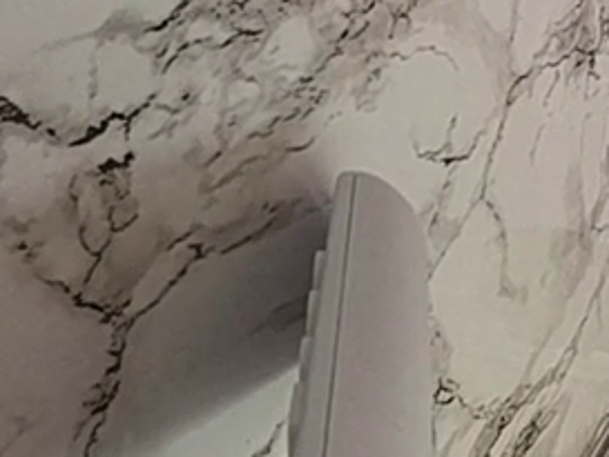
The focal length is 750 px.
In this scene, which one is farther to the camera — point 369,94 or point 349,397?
point 369,94

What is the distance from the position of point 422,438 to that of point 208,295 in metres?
0.056

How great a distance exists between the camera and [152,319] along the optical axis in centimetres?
12.9

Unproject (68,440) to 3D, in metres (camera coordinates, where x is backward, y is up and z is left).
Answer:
(-0.118, -0.035, 0.039)

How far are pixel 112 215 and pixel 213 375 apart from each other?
4.0cm

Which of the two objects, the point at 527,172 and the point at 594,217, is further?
the point at 594,217

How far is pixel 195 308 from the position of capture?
13.6 centimetres

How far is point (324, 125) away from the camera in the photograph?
0.507ft

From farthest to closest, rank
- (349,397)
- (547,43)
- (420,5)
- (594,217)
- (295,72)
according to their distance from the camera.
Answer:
1. (594,217)
2. (547,43)
3. (420,5)
4. (295,72)
5. (349,397)

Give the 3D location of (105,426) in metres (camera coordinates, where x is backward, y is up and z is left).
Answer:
(-0.124, -0.034, 0.034)

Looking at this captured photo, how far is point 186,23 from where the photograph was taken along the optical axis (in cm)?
12.3

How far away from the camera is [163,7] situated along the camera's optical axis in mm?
120

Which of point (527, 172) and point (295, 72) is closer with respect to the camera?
point (295, 72)

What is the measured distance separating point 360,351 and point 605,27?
0.221m

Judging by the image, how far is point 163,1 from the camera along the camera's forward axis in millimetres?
119

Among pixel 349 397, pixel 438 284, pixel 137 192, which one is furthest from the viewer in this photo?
pixel 438 284

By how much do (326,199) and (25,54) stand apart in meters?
0.075

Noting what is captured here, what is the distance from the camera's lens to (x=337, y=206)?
0.141 metres

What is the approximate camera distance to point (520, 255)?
23.7 centimetres

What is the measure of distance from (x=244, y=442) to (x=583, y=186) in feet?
0.589

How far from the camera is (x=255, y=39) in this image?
0.136 m

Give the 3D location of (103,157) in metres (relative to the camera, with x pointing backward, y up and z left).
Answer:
(-0.116, 0.011, 0.032)

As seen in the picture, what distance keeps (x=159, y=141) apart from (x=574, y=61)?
0.178 m
